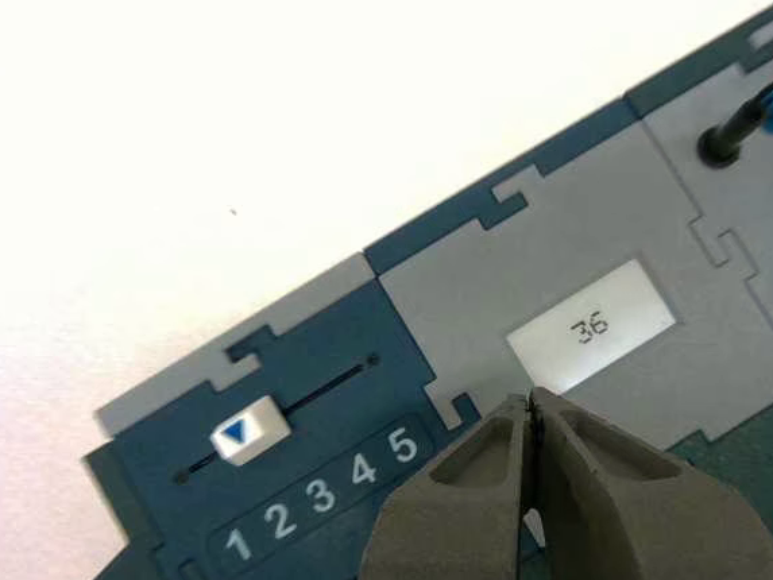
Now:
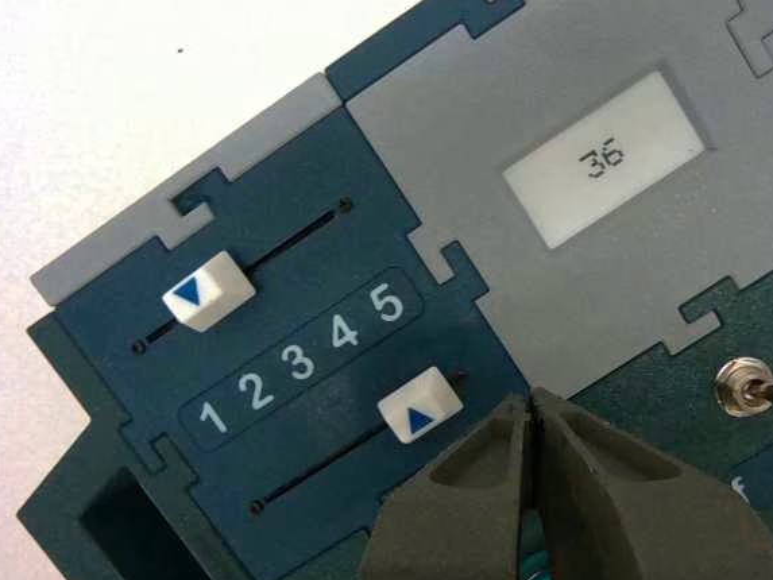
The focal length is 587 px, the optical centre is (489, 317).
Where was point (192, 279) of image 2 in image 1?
[239, 420]
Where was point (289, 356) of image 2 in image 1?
[313, 490]
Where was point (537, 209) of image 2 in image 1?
[535, 368]
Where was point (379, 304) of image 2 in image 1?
[396, 446]
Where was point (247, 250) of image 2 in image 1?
[286, 395]
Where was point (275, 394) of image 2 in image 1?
[297, 524]
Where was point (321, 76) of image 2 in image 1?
[360, 254]
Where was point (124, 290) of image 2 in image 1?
[175, 426]
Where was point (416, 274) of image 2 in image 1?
[429, 421]
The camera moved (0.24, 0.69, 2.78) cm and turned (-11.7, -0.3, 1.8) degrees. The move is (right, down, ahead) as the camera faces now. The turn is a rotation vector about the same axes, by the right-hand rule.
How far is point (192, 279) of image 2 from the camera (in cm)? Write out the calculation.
Same point in image 1: (239, 420)
Lens distortion: small
Without the rotation = (239, 420) rotated by (11.7, 0.3, -1.8) degrees = (248, 307)
Shift in x = 248 - 192 = 56 px
Pixels from centre = 248 - 489 = -241 px
Depth = (focal length × move right - pixels from centre × move ahead) / shift = (587 × 0.24 - (-241) × 2.78) / 56 = (140.88 - (-669.98)) / 56 = 810.86 / 56 = 14.5 cm
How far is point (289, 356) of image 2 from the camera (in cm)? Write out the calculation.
Same point in image 1: (313, 490)
Lens distortion: small
Without the rotation = (313, 490) rotated by (11.7, 0.3, -1.8) degrees = (326, 370)
Shift in x = 326 - 289 = 37 px
Pixels from centre = 326 - 489 = -163 px
Depth = (focal length × move right - pixels from centre × move ahead) / shift = (587 × 0.24 - (-163) × 2.78) / 37 = (140.88 - (-453.14)) / 37 = 594.02 / 37 = 16.1 cm
